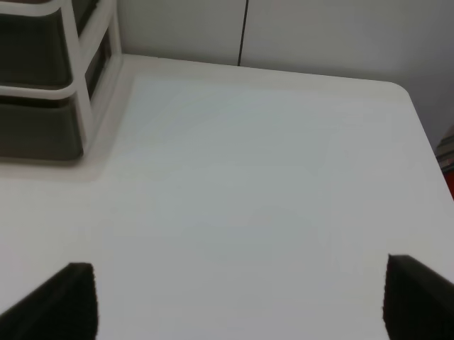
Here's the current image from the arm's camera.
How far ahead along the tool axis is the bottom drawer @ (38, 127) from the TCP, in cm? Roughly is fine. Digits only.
31
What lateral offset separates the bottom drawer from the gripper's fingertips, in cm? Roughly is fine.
19 left
